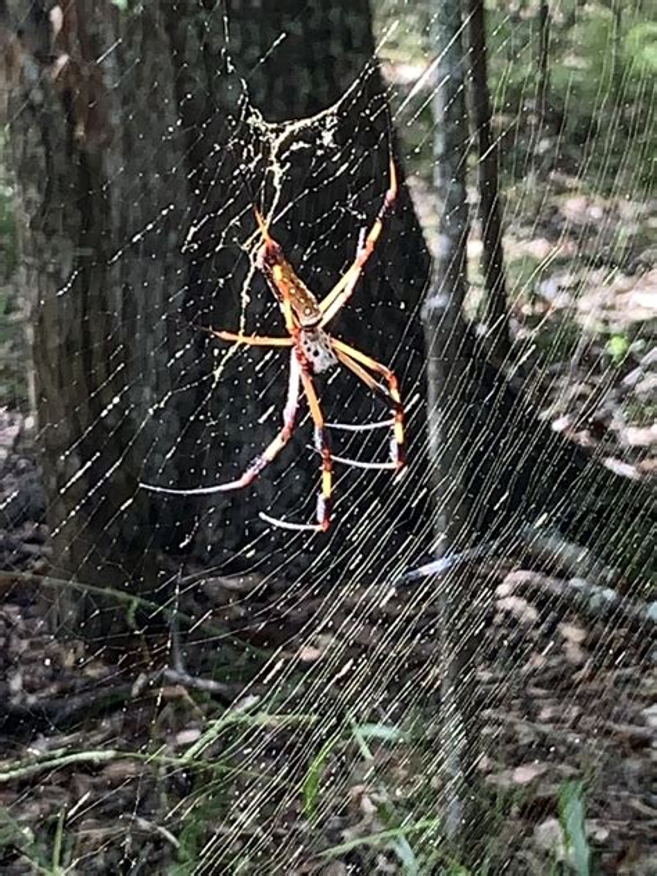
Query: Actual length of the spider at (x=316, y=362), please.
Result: 10.0 centimetres
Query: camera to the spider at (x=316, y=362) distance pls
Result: 43.4 centimetres
